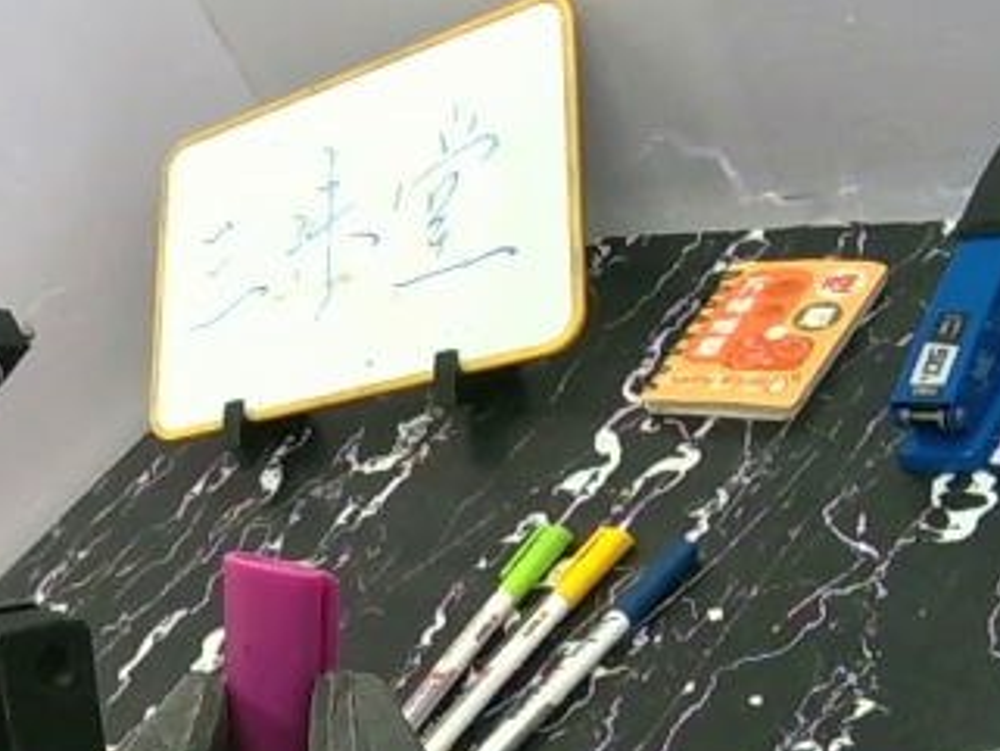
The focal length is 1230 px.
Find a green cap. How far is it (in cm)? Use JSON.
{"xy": [543, 546], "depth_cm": 53.3}
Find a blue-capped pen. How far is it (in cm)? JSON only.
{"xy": [661, 578], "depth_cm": 48.4}
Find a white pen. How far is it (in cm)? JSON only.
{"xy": [605, 546], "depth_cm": 51.2}
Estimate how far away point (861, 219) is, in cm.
63.5
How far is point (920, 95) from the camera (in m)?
0.57
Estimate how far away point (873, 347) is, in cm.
53.5
